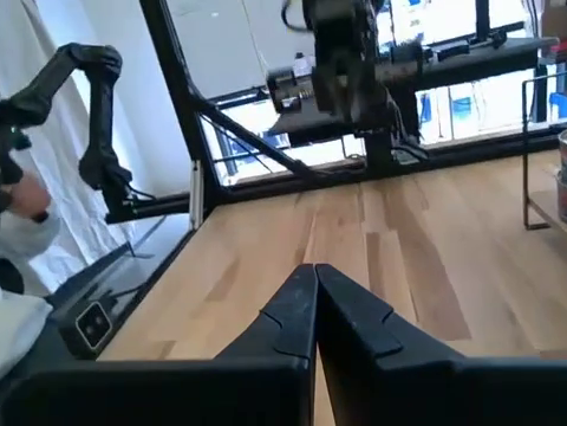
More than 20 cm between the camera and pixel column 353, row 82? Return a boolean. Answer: true
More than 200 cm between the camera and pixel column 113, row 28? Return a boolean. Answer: true
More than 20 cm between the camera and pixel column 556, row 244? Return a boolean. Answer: true
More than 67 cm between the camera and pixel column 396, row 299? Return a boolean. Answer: false
